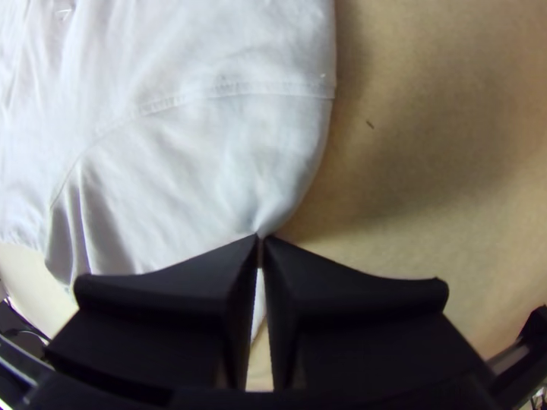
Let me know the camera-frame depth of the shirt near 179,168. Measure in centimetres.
10.9 cm
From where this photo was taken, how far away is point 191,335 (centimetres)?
3.8 cm
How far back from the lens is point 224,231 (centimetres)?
11.3 cm
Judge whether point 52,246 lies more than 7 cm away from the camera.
Yes
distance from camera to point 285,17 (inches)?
3.0 in
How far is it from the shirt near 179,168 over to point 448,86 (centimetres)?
11.9 cm
